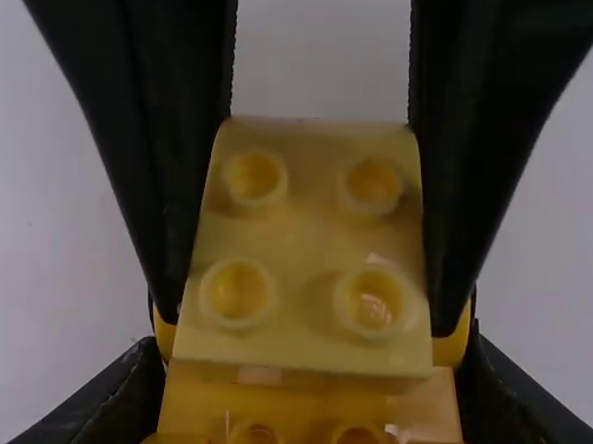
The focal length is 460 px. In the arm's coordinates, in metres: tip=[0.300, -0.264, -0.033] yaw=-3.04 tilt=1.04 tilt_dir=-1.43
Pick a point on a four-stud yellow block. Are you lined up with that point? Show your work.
Four-stud yellow block: pixel (303, 283)
Where the gripper would land if lowered vertically: (298, 365)
Offset right in the picture ≈ 0.003 m
Offset up in the picture ≈ 0.003 m
Picture right, in the arm's axes = (cos(yaw), sin(yaw)) = (cos(-3.04), sin(-3.04)) = (-0.995, -0.101)
Picture up, in the arm's axes = (-sin(yaw), cos(yaw)) = (0.101, -0.995)
Move = offset right * picture right + offset up * picture up = 0.003 * (-0.995, -0.101) + 0.003 * (0.101, -0.995) = (-0.003, -0.003) m
Target = tip + move = (0.300, -0.264) + (-0.003, -0.003) = (0.297, -0.267) m
Length of the move = sqrt((-0.003)^2 + (-0.003)^2) = 0.004 m
Lined up (within 0.02 m)? 0.004 < 0.02, so yes
